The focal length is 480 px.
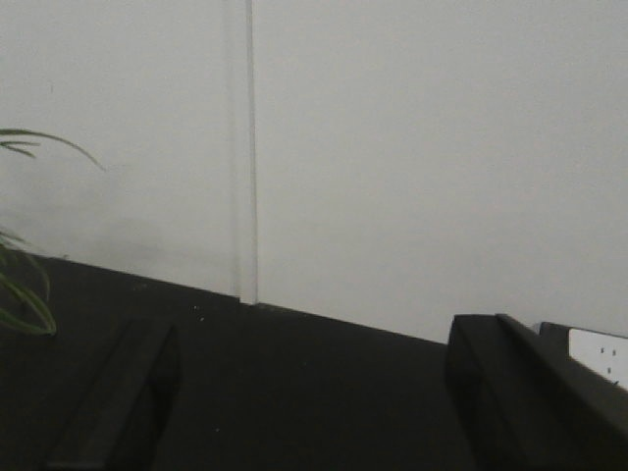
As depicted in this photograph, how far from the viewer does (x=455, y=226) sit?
65.0cm

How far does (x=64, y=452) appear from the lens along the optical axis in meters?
0.074

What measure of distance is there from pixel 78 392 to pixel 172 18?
72.6 cm

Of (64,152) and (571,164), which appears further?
(64,152)

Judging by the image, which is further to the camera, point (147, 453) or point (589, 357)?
point (589, 357)

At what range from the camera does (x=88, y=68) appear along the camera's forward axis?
79.3cm

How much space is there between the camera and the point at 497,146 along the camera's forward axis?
60.4 centimetres

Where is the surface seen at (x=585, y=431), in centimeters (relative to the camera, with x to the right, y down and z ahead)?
(4.1, 3.2, 7.4)

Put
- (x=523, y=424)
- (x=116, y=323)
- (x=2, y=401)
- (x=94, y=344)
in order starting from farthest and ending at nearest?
1. (x=116, y=323)
2. (x=94, y=344)
3. (x=2, y=401)
4. (x=523, y=424)

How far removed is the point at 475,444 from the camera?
95 mm

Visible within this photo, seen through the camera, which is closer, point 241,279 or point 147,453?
point 147,453

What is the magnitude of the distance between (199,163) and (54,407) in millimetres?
708

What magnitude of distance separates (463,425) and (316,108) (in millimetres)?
606

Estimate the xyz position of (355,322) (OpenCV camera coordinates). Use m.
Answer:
(0.065, 0.161, 0.747)

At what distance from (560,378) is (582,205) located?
1.897 feet

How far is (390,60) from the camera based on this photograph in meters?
0.624

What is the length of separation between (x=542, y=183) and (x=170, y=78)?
1.795 feet

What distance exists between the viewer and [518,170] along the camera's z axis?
1.977 ft

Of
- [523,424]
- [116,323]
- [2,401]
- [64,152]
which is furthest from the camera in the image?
[64,152]

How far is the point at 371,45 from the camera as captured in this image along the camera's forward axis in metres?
0.627

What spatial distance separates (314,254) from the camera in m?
0.741

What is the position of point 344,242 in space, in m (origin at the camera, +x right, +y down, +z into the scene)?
(0.047, 0.036, 0.716)

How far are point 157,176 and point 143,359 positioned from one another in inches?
29.46
